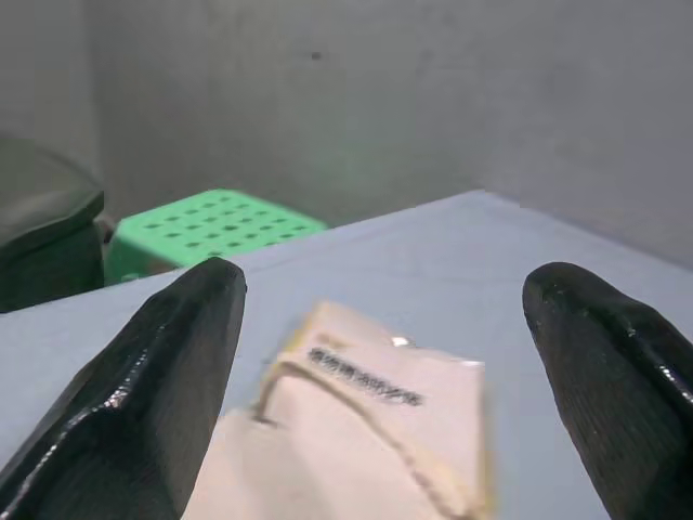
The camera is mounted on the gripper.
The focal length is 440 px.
The point at (655, 315) has a depth from the camera of 71 mm.
The flattened paper packet located at (368, 433) lies at roughly 199 mm from the camera.
From the lens, the point at (270, 222) is about 750 mm away.
Along the camera's viewing axis, the point at (172, 286) is 81 mm out.
Checking the point at (327, 80) against the point at (563, 298), the one with less depth is the point at (563, 298).
From the lens, the point at (260, 494) is about 164 mm away.
